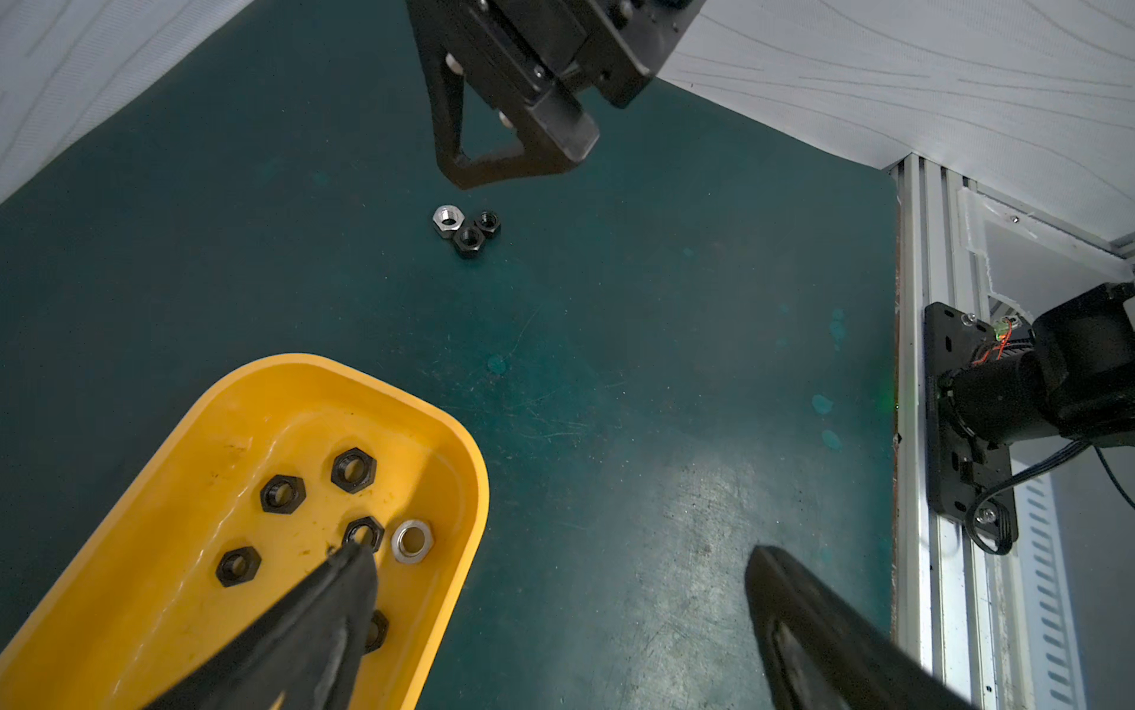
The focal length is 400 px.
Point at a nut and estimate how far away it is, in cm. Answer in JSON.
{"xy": [352, 469], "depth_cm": 26.2}
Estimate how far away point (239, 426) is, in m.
0.232
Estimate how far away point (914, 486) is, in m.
0.328
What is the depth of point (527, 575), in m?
0.259
